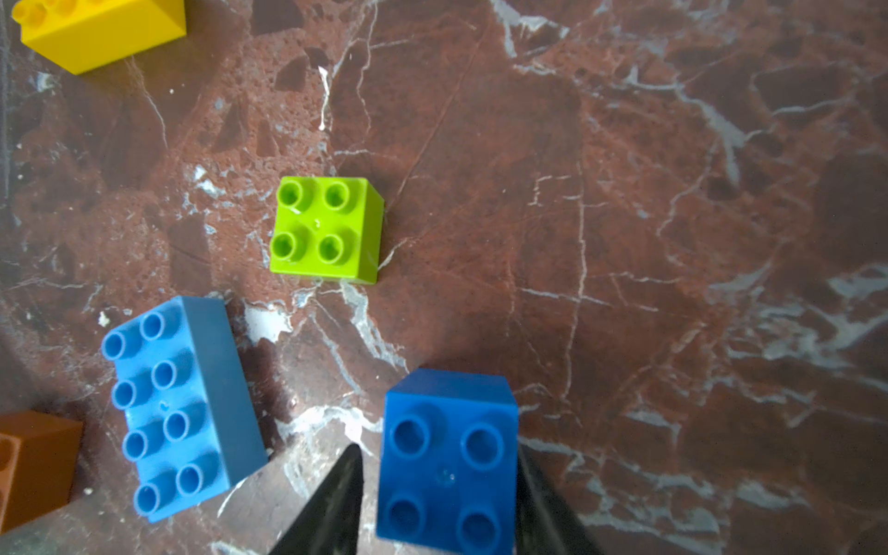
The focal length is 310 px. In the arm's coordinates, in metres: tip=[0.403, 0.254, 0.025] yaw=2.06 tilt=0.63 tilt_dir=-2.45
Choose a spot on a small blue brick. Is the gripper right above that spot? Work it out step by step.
Small blue brick: pixel (450, 461)
Where the gripper would land: (435, 458)
Gap right in the image ~ 0.007 m
Gap up in the image ~ 0.009 m
Image right, in the arm's axes = (cos(yaw), sin(yaw)) = (cos(2.06), sin(2.06)) = (-0.470, 0.883)
Image up, in the arm's axes = (-sin(yaw), cos(yaw)) = (-0.883, -0.470)
Move = gap right * image right + gap up * image up = 0.007 * (-0.470, 0.883) + 0.009 * (-0.883, -0.470) = (-0.011, 0.002) m
Goal = tip + move = (0.403, 0.254) + (-0.011, 0.002) = (0.392, 0.256) m
Distance to move = sqrt((-0.011)**2 + 0.002**2) = 0.011 m
Lined up (within 0.02 m)? 0.011 < 0.02, so yes
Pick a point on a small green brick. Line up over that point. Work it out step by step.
Small green brick: pixel (327, 227)
Where the gripper would land: (435, 458)
Gap right in the image ~ -0.035 m
Gap up in the image ~ 0.068 m
Image right, in the arm's axes = (cos(yaw), sin(yaw)) = (cos(2.06), sin(2.06)) = (-0.470, 0.883)
Image up, in the arm's axes = (-sin(yaw), cos(yaw)) = (-0.883, -0.470)
Move = gap right * image right + gap up * image up = -0.035 * (-0.470, 0.883) + 0.068 * (-0.883, -0.470) = (-0.044, -0.063) m
Goal = tip + move = (0.403, 0.254) + (-0.044, -0.063) = (0.359, 0.191) m
Distance to move = sqrt((-0.044)**2 + (-0.063)**2) = 0.077 m
Lined up already (within 0.02 m)? 0.077 >= 0.02, so no
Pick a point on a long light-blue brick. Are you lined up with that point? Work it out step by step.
Long light-blue brick: pixel (181, 408)
Where the gripper would land: (435, 458)
Gap right in the image ~ -0.084 m
Gap up in the image ~ 0.012 m
Image right, in the arm's axes = (cos(yaw), sin(yaw)) = (cos(2.06), sin(2.06)) = (-0.470, 0.883)
Image up, in the arm's axes = (-sin(yaw), cos(yaw)) = (-0.883, -0.470)
Move = gap right * image right + gap up * image up = -0.084 * (-0.470, 0.883) + 0.012 * (-0.883, -0.470) = (0.029, -0.080) m
Goal = tip + move = (0.403, 0.254) + (0.029, -0.080) = (0.432, 0.174) m
Distance to move = sqrt(0.029**2 + (-0.080)**2) = 0.085 m
Lined up (within 0.02 m)? 0.085 >= 0.02, so no
